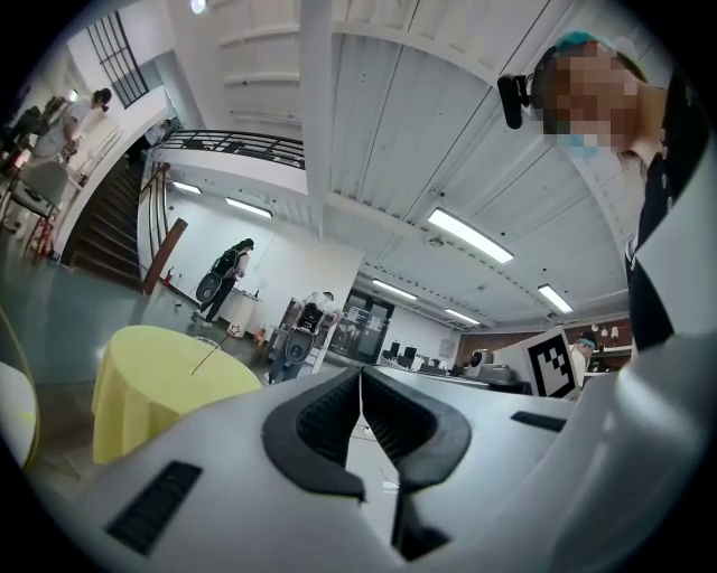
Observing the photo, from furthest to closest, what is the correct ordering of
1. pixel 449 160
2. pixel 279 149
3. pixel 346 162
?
pixel 279 149 → pixel 346 162 → pixel 449 160

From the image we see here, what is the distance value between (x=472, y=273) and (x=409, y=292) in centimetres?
147.9

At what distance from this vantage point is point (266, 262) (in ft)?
10.099

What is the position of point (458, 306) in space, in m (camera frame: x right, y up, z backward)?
(2.861, -0.568, -4.427)

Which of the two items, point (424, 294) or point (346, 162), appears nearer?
point (346, 162)

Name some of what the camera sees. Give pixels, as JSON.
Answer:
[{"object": "table", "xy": [158, 386]}]

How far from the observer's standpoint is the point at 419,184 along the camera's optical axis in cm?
168.1

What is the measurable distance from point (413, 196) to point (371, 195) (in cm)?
57.0

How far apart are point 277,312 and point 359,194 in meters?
2.415

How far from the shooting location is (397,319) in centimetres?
517.9

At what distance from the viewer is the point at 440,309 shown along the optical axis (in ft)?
15.546

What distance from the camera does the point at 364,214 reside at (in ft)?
7.411

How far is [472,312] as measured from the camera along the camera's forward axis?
4.449 metres

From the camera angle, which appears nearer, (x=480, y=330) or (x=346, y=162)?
(x=346, y=162)

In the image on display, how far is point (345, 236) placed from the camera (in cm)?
329.4

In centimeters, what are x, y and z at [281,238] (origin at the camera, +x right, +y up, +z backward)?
(-159.3, 98.3, -324.7)

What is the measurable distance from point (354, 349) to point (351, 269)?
9.105ft

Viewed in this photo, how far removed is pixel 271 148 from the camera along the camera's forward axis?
2.465 m
